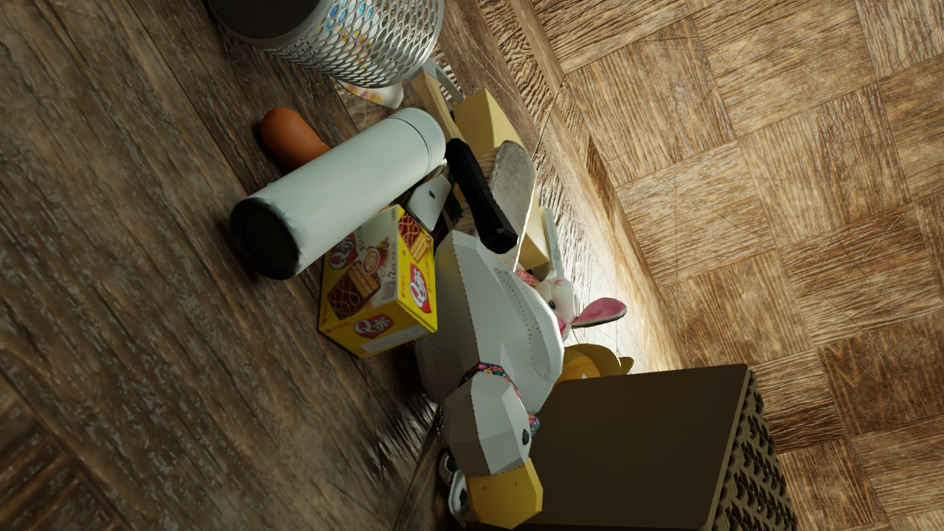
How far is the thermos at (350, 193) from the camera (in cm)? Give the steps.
Edges: (240, 252), (443, 133)
True size across the line of sight ≈ 19.7 cm
Apparent size = √((443 - 240)² + (252 - 133)²) = 235 px
Focal length ≈ 680 px
Depth = focal length × true size / apparent size = 680 × 19.7 / 235 = 57.0 cm
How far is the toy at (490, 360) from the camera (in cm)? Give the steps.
Edges: (512, 269), (476, 517)
True size across the line of sight ≈ 23.1 cm
Apparent size = √((512 - 476)² + (517 - 269)²) = 251 px
Depth = focal length × true size / apparent size = 680 × 23.1 / 251 = 62.6 cm
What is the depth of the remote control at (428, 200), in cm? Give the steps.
Edges: (444, 175), (421, 226)
True size across the line of sight ≈ 7.2 cm
Apparent size = √((444 - 421)² + (226 - 175)²) = 56 px
Depth = focal length × true size / apparent size = 680 × 7.2 / 56 = 87.4 cm
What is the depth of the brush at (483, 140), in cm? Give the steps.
Edges: (470, 94), (547, 263)
True size across the line of sight ≈ 29.0 cm
Apparent size = √((547 - 470)² + (263 - 94)²) = 186 px
Depth = focal length × true size / apparent size = 680 × 29.0 / 186 = 106.0 cm
